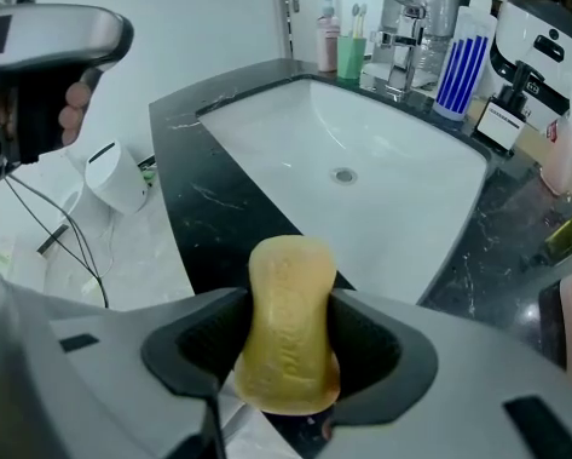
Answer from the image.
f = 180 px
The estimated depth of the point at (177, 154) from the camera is 22 centimetres.
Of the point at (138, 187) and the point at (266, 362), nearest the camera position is the point at (266, 362).
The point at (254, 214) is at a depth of 15 centimetres.
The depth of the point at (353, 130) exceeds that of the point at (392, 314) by 30 centimetres.
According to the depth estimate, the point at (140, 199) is 127 centimetres from the camera.
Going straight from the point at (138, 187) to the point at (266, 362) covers 170 centimetres.
